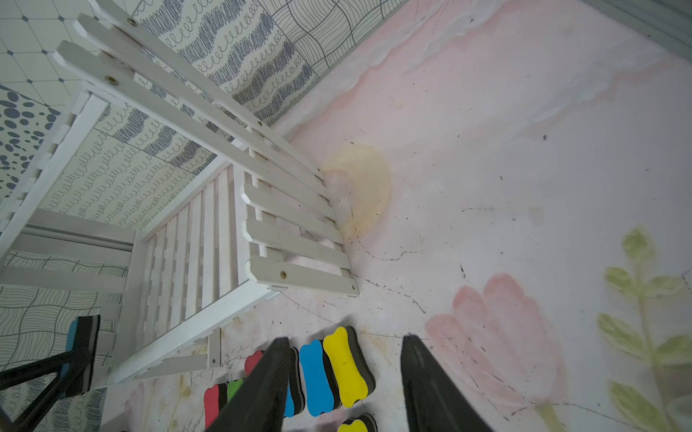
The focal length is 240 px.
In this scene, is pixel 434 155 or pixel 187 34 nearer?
pixel 434 155

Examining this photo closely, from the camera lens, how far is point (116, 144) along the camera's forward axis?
0.539m

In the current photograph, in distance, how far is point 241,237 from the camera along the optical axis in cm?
26.5

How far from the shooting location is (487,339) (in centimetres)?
23.0

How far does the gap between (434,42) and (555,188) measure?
0.885 ft

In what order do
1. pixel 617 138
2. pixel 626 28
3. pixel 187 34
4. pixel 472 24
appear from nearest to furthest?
pixel 617 138, pixel 626 28, pixel 472 24, pixel 187 34

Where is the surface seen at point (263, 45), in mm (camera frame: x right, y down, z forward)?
(-151, -296, 464)

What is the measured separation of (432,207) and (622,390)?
0.199m

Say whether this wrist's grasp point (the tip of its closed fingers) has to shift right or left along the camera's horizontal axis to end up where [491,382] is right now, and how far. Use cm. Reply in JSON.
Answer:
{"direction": "right", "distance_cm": 13.5}

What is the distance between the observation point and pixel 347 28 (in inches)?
18.87

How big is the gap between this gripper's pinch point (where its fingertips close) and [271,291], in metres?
0.125

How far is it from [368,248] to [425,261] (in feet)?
0.251

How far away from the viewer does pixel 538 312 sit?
216 mm

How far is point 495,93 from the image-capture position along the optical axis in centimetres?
29.8

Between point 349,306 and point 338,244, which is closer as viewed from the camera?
point 349,306

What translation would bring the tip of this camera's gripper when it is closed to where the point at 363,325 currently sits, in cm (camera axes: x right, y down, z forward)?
(2.5, 8.1, 20.3)

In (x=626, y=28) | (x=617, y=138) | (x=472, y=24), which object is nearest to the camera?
(x=617, y=138)

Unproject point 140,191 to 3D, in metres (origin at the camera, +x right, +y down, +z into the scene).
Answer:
(-0.548, -0.051, 0.657)

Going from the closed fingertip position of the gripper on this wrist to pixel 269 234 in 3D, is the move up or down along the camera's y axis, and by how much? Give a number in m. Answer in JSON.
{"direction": "up", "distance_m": 0.031}

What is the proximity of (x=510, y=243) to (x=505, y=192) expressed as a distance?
2.05 inches

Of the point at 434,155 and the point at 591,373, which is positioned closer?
the point at 591,373

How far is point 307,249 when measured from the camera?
0.257 metres

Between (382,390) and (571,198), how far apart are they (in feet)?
0.859

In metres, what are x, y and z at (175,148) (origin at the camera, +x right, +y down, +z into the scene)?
(-0.404, -0.141, 0.587)

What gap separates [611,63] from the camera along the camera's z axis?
24.3cm

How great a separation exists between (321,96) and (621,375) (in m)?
0.515

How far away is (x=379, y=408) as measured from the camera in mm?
261
